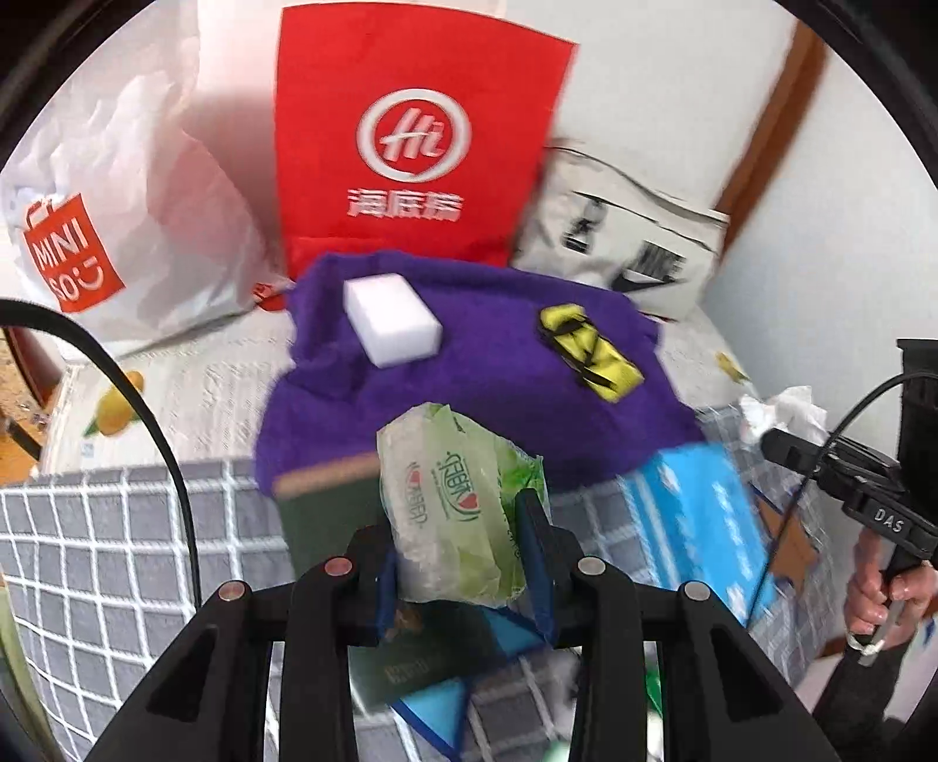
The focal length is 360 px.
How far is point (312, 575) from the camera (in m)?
0.073
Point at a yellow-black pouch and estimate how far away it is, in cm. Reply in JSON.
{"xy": [589, 351], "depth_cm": 32.5}
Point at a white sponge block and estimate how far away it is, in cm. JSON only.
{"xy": [391, 321], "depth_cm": 25.5}
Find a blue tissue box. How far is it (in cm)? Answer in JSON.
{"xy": [697, 527], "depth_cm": 20.4}
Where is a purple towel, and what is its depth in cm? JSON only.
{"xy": [469, 375], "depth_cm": 29.4}
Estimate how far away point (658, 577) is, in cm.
23.2
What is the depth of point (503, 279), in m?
0.346
